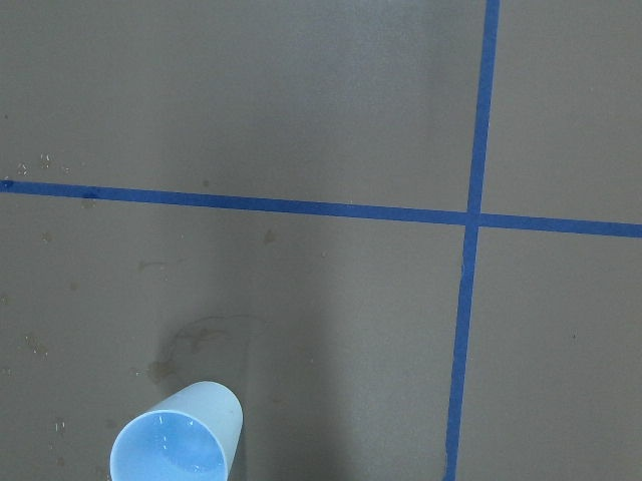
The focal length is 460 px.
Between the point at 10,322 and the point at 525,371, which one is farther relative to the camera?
the point at 10,322

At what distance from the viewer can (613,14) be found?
334 millimetres

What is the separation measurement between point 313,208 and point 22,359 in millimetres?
274

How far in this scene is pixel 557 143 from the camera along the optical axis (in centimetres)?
34.3

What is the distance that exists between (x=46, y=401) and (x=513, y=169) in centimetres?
41.9

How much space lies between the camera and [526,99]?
1.124 ft

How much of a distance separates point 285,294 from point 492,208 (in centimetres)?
17.1

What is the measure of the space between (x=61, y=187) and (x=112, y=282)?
8.7cm

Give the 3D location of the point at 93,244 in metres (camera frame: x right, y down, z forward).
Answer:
(-0.184, 0.004, 0.374)

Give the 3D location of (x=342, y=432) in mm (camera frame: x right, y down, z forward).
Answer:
(17, 154, 368)

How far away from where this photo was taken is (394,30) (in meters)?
0.347

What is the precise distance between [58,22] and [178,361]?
11.29 inches

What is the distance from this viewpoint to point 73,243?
0.375 m

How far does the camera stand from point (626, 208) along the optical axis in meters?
0.342

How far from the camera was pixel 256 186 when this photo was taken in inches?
14.23

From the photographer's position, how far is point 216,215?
36.5 cm

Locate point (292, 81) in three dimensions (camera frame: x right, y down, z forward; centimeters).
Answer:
(-2.2, -12.0, 35.5)

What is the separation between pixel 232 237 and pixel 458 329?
0.190 meters

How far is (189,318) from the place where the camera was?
372 mm

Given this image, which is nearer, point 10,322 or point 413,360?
point 413,360
